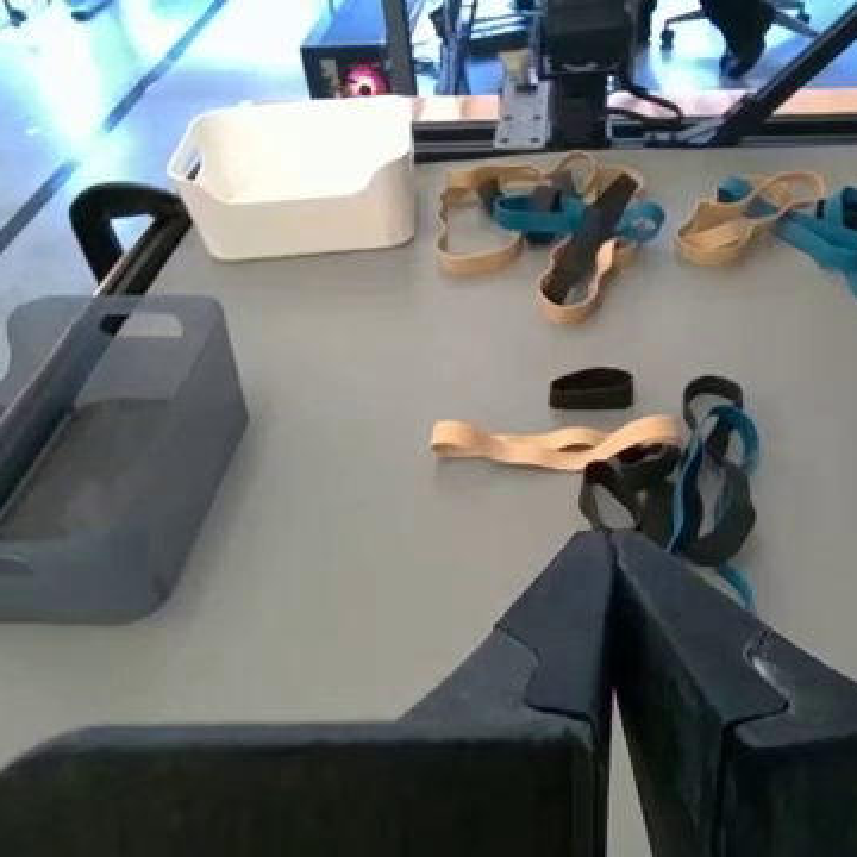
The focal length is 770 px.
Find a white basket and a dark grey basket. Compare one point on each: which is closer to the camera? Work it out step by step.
White basket: at (286, 170), depth ≈ 73.9 cm
Dark grey basket: at (129, 427), depth ≈ 50.9 cm
Comparison: 50.9 < 73.9
Closer: dark grey basket
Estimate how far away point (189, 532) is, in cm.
43.4
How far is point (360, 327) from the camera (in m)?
0.582
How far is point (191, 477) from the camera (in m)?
0.436
